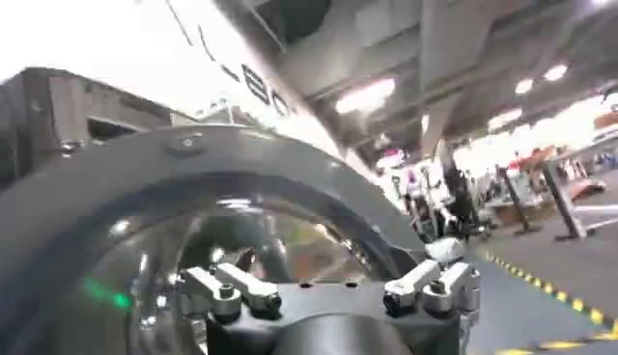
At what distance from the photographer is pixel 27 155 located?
40.5cm
